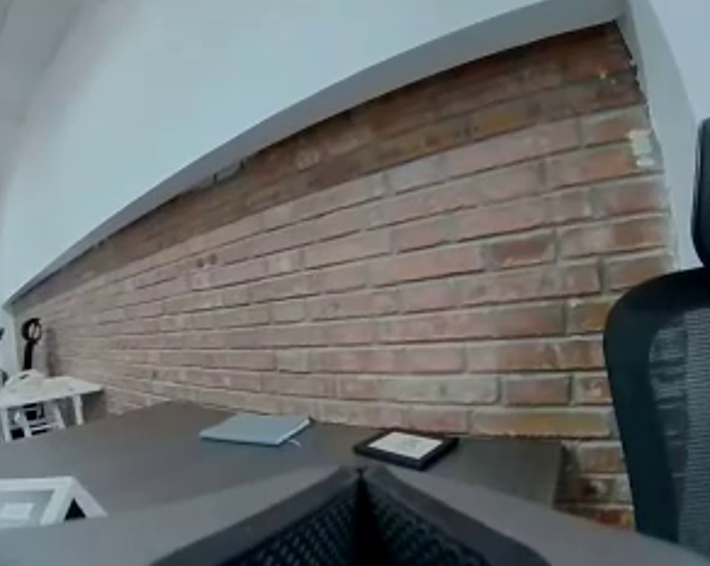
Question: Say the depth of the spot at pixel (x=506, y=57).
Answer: roughly 21.9 inches

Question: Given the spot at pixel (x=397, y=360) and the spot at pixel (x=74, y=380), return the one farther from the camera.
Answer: the spot at pixel (x=74, y=380)

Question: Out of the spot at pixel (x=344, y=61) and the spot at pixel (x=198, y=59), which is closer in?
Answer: the spot at pixel (x=344, y=61)

